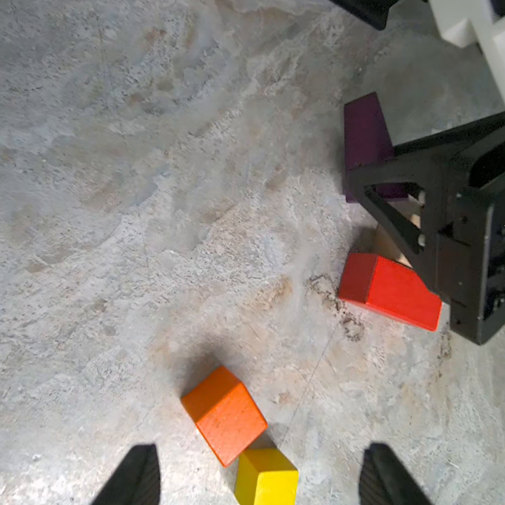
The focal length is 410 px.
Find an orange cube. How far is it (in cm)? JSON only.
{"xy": [221, 407], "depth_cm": 20.2}
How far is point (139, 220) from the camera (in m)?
0.21
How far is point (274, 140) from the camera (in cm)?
24.6
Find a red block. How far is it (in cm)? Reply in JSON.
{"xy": [385, 286], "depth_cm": 25.1}
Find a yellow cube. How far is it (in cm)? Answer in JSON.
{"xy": [266, 478], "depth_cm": 21.7}
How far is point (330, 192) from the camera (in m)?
0.26
